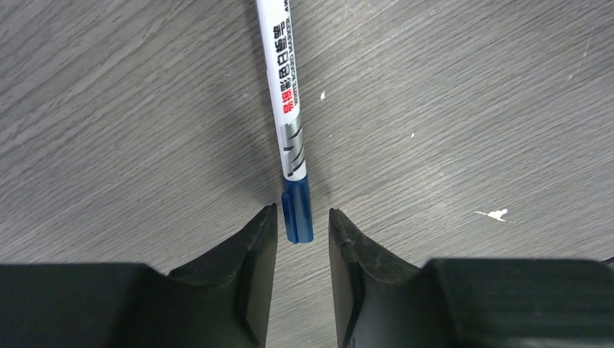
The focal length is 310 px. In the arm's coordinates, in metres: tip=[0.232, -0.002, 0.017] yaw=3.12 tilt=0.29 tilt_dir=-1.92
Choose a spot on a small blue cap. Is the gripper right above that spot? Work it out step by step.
Small blue cap: pixel (295, 196)
Going straight down, the gripper lands at: (301, 213)
Error right in the picture: about -0.003 m
Error up in the picture: about 0.012 m
Picture right, in the arm's axes = (cos(yaw), sin(yaw)) = (cos(3.12), sin(3.12)) = (-1.000, 0.022)
Picture up, in the arm's axes = (-sin(yaw), cos(yaw)) = (-0.022, -1.000)
Move = error right * picture right + error up * picture up = -0.003 * (-1.000, 0.022) + 0.012 * (-0.022, -1.000) = (0.003, -0.012) m
Goal = tip + move = (0.232, -0.002) + (0.003, -0.012) = (0.235, -0.014) m
Distance to move = sqrt(0.003^2 + (-0.012)^2) = 0.012 m
Lined up (within 0.02 m)? 0.012 < 0.02, so yes
